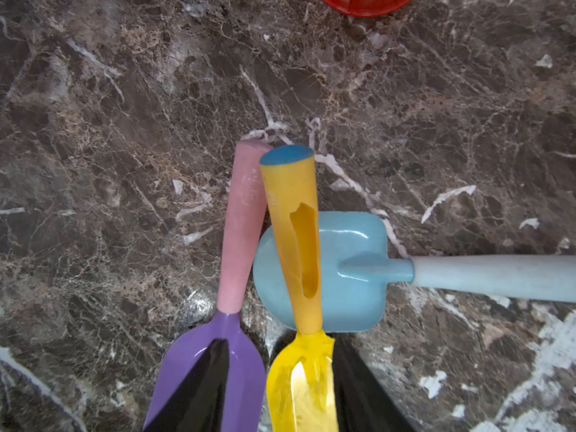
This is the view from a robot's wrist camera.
Query: For a student exercise: find the displacement, in the gripper frame, from the fingertips to the yellow shovel near <301, 375>.
Result: right 0.015 metres, then down 0.080 metres, then forward 0.040 metres
Query: How far off is the purple shovel near <246, 210> from the hand's fingertips?
Result: 0.074 metres
Query: Distance of the pale blue shovel near <558, 278> from the lens?
Result: 0.134 metres
Query: how far left or right do the fingers have to go to be in line with the pale blue shovel near <558, 278>
Result: right 0.155 metres
